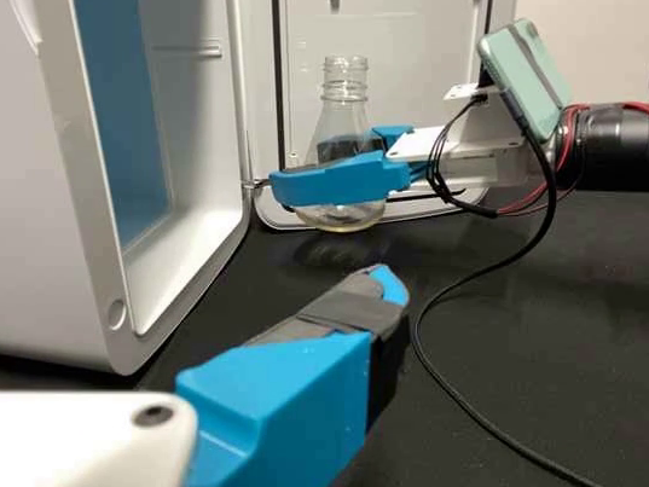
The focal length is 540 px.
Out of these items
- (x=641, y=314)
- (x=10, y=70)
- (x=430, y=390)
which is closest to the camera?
(x=10, y=70)

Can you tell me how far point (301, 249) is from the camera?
20.70 inches

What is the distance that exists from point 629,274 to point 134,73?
1.504 ft

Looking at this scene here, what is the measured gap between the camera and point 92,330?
0.315 metres

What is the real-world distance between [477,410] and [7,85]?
309 mm

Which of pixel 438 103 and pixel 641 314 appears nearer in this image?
pixel 641 314

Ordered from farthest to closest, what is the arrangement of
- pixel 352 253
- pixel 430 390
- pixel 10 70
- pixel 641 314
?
pixel 352 253, pixel 641 314, pixel 430 390, pixel 10 70

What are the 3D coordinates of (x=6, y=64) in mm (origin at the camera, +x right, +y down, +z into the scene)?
(-148, -83, 247)

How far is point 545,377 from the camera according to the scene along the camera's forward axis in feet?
1.180

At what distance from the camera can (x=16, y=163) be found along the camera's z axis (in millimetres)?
270

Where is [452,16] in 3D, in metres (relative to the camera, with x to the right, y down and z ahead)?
(0.119, -0.213, 0.510)

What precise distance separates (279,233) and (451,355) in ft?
0.791

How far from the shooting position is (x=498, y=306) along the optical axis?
0.433m

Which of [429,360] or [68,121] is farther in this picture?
[429,360]

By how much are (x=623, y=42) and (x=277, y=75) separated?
40.6cm

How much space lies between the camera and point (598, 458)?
0.992 feet

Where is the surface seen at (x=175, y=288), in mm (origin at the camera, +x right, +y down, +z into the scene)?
(-115, 35, 414)

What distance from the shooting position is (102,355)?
323 millimetres

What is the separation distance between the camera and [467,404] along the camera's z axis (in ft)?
1.101

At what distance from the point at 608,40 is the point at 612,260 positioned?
284 millimetres

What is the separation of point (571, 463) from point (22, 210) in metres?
0.320

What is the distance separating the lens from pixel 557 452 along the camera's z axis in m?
0.306

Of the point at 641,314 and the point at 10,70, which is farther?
the point at 641,314
